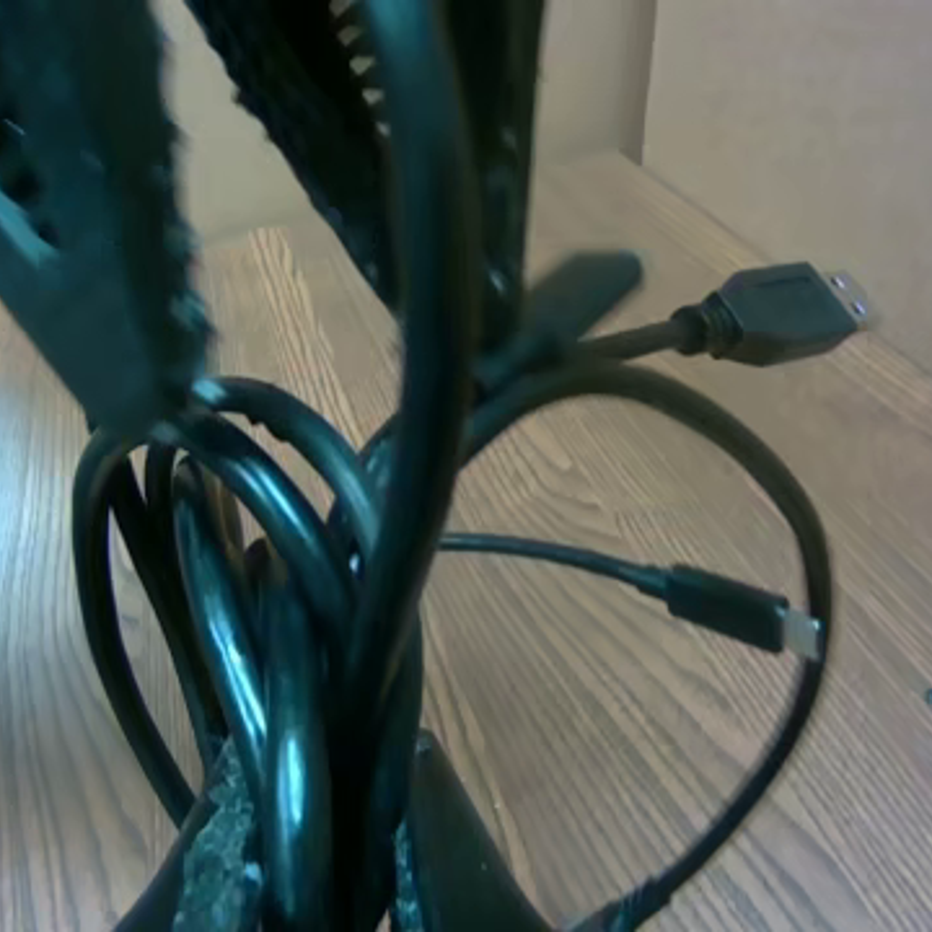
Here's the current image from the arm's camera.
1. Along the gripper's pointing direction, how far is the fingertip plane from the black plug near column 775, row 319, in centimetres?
roughly 6.4cm
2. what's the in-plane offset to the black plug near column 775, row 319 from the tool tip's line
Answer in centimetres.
right by 6.8cm; up by 3.5cm
